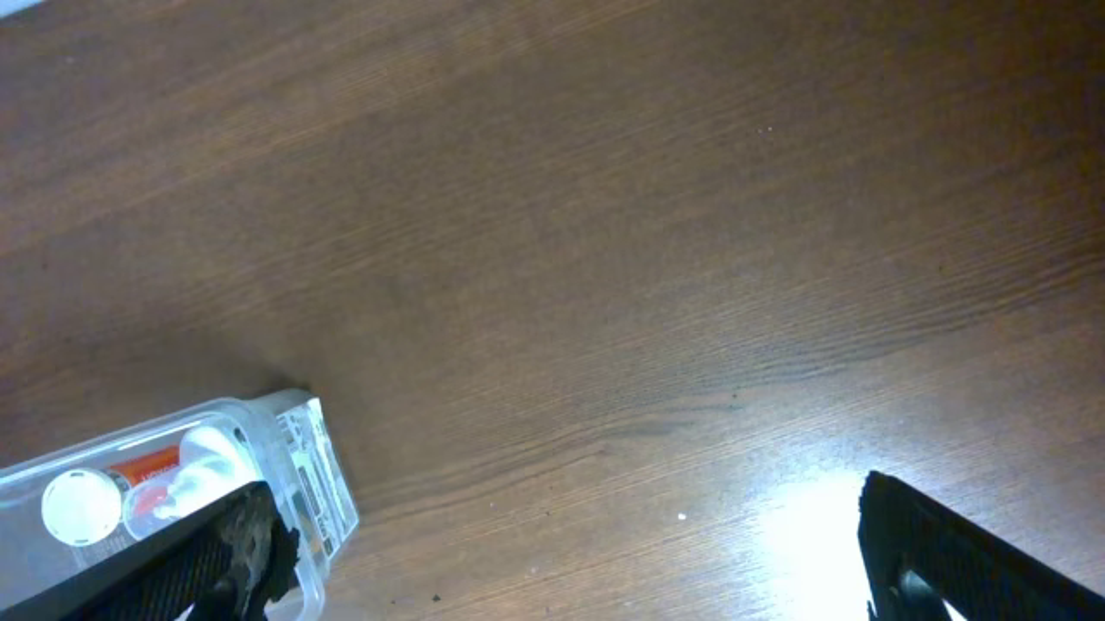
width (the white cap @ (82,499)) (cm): 3.5
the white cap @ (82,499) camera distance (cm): 25.0
